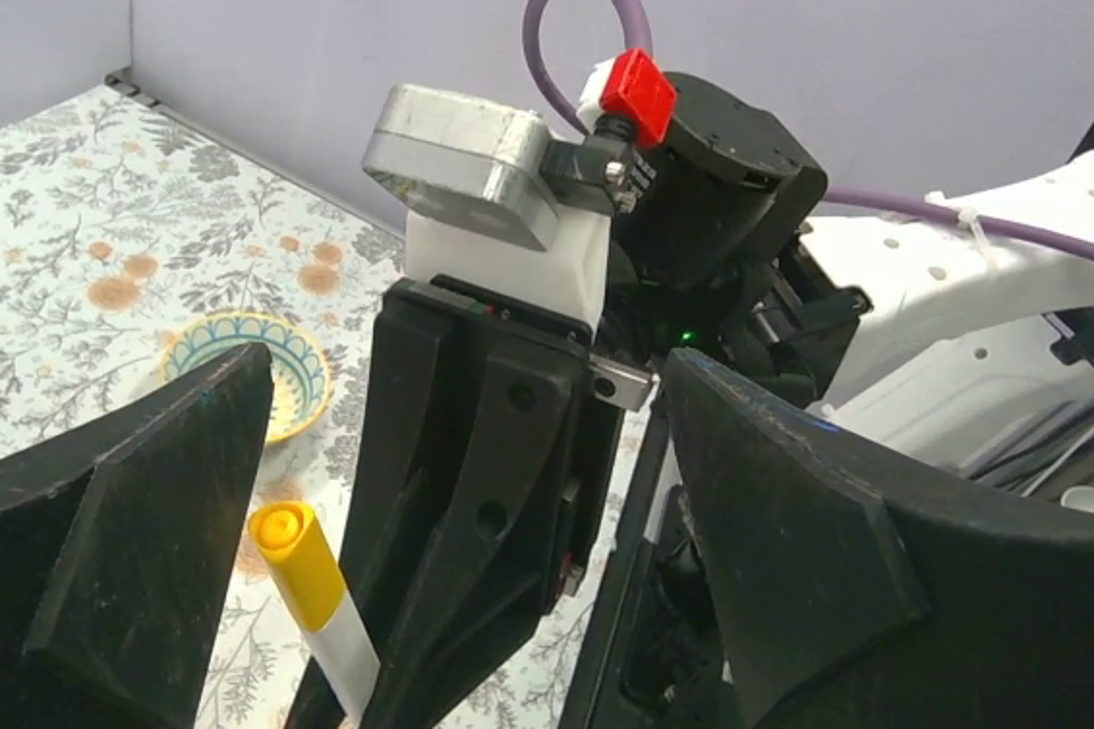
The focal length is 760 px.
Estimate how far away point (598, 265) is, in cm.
20.4
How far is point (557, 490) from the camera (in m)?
0.21
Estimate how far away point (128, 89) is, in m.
0.89
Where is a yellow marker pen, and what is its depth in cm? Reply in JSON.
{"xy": [285, 530], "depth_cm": 13.7}
